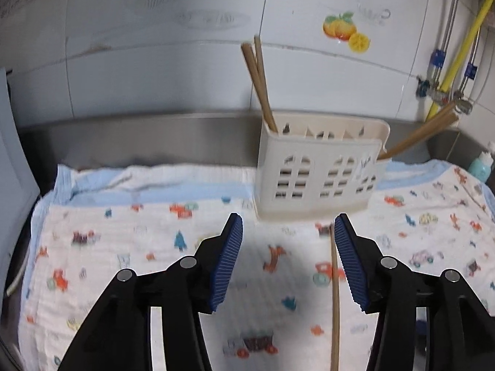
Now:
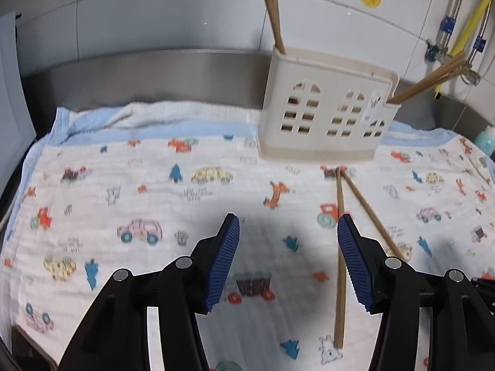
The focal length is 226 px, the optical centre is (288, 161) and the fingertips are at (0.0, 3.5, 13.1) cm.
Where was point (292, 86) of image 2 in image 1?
[283, 161]
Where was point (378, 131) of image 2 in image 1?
[370, 185]
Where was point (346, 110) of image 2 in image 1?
[337, 174]
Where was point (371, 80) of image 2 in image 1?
[360, 145]
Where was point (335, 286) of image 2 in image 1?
[330, 338]
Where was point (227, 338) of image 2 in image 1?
out of view
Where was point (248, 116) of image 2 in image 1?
[244, 175]
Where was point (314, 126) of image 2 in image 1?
[307, 191]
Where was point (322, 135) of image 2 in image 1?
[315, 198]
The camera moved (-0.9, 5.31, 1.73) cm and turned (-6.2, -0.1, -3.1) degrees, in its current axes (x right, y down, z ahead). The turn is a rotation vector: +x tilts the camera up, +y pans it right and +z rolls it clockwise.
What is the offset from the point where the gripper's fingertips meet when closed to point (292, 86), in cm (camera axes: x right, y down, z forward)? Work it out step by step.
Same point in image 1: (283, 161)
Lens distortion: small
With the camera's turn undone = (283, 161) rotated by (6.2, 0.1, 3.1) degrees = (284, 136)
Shift in y = 136 − 86 = 50 px
Pixels from centre = 136 − 161 = -25 px
Depth = (focal length × move down − pixels from centre × move ahead) / shift = (226 × 5.31 − (-25) × 1.73) / 50 = (1200.06 − (-43.25)) / 50 = 1243.31 / 50 = 24.9 cm
Right of the camera ≈ 0.5 cm
Down from the camera ≈ -8.5 cm
From the fingertips = (right, down, depth) − fingertips = (0.5, -8.5, 24.9) − (0.0, 3.5, 13.1) = (0.5, -12.0, 11.8) cm
If I closed now, would that point be between the fingertips? no
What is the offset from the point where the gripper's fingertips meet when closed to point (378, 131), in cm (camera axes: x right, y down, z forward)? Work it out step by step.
Same point in image 1: (370, 185)
Lens distortion: too large to triangulate
Depth by eye ≈ 32.1 cm
Right of the camera ≈ 13.7 cm
Down from the camera ≈ -4.5 cm
From the fingertips = (right, down, depth) − fingertips = (13.7, -4.5, 32.1) − (0.0, 3.5, 13.1) = (13.7, -8.0, 19.0) cm
If I closed now, would that point be between the fingertips? no
